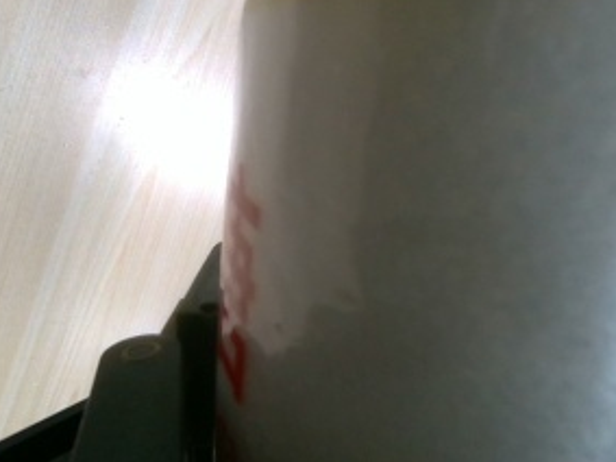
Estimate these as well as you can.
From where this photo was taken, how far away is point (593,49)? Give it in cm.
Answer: approximately 5 cm
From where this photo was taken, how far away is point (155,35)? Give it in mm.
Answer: approximately 247 mm
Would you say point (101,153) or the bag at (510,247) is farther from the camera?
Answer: point (101,153)
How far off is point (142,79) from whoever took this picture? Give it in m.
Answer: approximately 0.25 m
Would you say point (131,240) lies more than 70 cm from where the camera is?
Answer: nope
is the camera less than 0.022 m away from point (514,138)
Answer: nope
